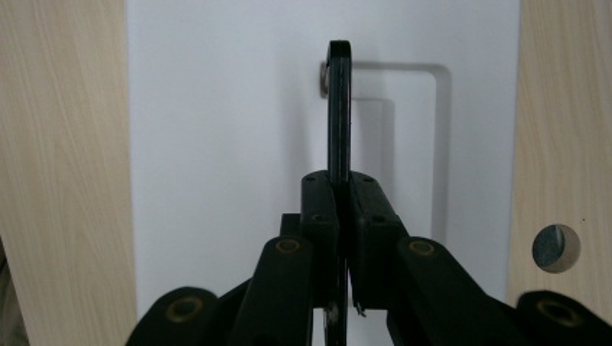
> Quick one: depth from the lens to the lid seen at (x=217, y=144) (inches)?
Roughly 6.2 inches.
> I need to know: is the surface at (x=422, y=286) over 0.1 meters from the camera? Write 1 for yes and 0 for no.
0
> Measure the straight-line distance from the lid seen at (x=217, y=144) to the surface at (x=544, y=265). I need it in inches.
Roughly 13.4 inches.
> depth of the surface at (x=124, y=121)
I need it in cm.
Roughly 28.1 centimeters.
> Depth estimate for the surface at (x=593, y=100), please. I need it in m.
Roughly 0.298 meters.
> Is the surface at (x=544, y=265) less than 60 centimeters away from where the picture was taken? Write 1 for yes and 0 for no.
1
